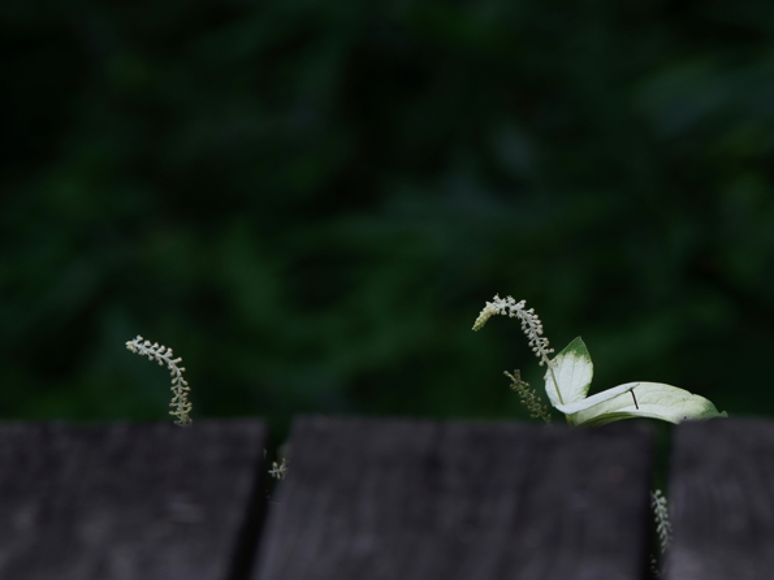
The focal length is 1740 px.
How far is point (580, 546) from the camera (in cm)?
82.7
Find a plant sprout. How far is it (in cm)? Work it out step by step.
Position in the image: (579, 377)
Edges: (475, 329), (725, 415)
Size in the image = √((725 - 475)² + (415 - 329)²) = 264 px
Real size ≈ 14.5 cm
Distance = focal length · real size / size in the image = 1740 · 14.5 / 264 = 95.6 cm
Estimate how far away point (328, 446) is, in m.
0.864
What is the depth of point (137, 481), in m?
0.861
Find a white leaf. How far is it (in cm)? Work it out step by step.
Position in the image: (644, 405)
Edges: (569, 414), (713, 403)
Size in the image = √((713 - 569)² + (414 - 403)²) = 144 px
Real size ≈ 7.9 cm
Distance = focal length · real size / size in the image = 1740 · 7.9 / 144 = 95.5 cm
